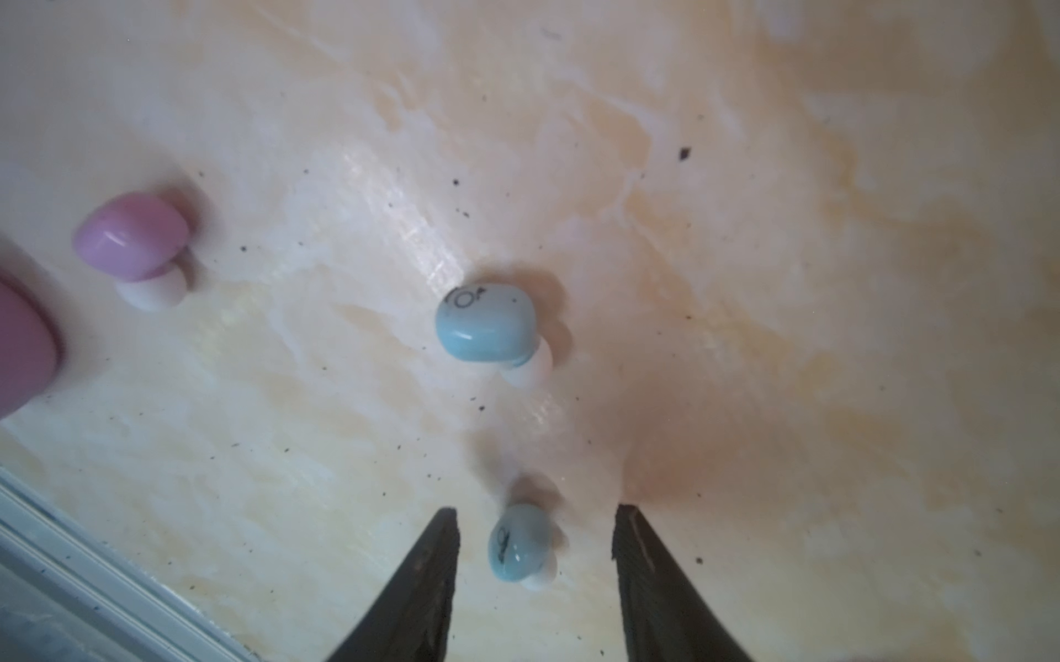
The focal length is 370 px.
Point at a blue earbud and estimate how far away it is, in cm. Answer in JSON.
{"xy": [518, 545], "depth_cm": 10.1}
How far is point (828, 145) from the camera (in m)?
0.07
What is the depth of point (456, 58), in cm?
6.9
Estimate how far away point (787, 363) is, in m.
0.08
